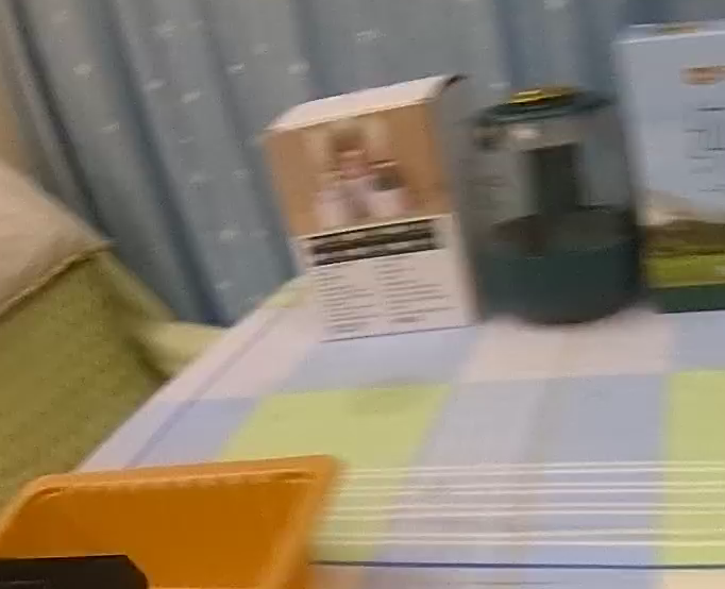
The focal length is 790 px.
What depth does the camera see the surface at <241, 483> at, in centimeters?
38.7 centimeters
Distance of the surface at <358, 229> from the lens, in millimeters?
625 millimeters
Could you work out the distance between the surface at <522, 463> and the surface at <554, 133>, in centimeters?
23.6 centimeters
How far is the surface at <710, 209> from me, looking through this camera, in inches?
20.2 inches
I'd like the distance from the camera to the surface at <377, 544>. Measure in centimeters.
40.7 centimeters
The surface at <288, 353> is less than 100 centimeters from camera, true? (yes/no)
yes
